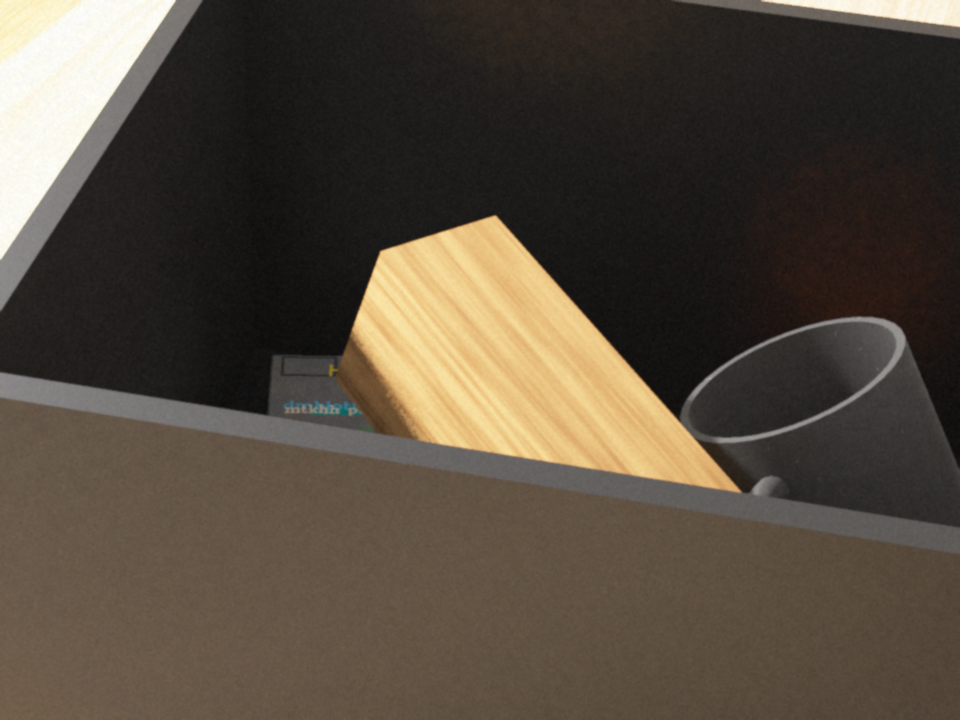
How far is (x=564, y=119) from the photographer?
737mm

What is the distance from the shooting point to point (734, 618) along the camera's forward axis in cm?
49.2

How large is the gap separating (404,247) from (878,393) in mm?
165

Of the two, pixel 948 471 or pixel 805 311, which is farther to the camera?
pixel 805 311

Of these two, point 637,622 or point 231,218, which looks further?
point 231,218

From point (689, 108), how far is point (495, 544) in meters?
0.293

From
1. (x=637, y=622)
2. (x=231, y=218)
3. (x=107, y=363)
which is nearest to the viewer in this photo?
(x=637, y=622)

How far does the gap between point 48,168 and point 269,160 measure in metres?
0.240

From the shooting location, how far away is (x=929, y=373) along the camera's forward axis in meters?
0.787

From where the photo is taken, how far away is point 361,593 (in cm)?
51.4

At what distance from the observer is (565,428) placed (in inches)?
21.69

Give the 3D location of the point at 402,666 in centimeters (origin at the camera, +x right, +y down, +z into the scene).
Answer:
(-2.4, 9.5, 53.2)

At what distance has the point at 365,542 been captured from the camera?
1.641ft

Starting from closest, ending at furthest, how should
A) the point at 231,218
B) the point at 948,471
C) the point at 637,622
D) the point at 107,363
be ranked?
the point at 637,622 → the point at 948,471 → the point at 107,363 → the point at 231,218

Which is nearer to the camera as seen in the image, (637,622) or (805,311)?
(637,622)

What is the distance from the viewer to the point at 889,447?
56.9 cm

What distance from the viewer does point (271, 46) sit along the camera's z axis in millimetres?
741

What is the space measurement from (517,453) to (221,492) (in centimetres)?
10.4

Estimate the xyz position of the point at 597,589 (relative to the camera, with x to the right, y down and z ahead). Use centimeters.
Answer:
(3.4, 6.6, 49.5)

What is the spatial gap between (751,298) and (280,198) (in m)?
0.219

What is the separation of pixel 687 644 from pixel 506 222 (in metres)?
0.313

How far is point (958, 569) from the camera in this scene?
0.465 metres

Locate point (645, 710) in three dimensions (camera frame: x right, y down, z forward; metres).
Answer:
(0.050, 0.107, 0.525)
